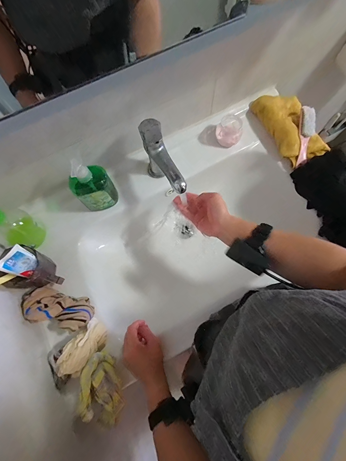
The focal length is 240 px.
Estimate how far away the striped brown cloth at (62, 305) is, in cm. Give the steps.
Edge pixels: (21, 299), (94, 315)
True size ≈ 15.6 cm
Apparent size = √((94 − 21)² + (315 − 299)²) = 75 px
Depth = focal length × true size / apparent size = 240 × 15.6 / 75 = 49.9 cm
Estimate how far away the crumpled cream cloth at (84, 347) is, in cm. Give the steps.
Edge pixels: (104, 325), (58, 376)
True size ≈ 13.9 cm
Apparent size = √((104 − 58)² + (376 − 325)²) = 69 px
Depth = focal length × true size / apparent size = 240 × 13.9 / 69 = 48.3 cm
